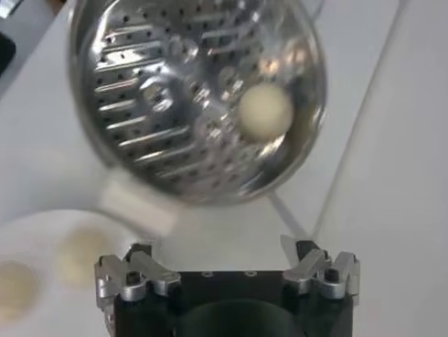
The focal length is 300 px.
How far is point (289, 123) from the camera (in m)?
0.39
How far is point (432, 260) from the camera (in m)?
0.69
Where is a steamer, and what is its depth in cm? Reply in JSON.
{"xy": [123, 54], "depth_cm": 36.1}
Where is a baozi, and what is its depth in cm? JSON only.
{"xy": [266, 109], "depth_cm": 38.2}
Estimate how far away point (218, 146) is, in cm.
39.3
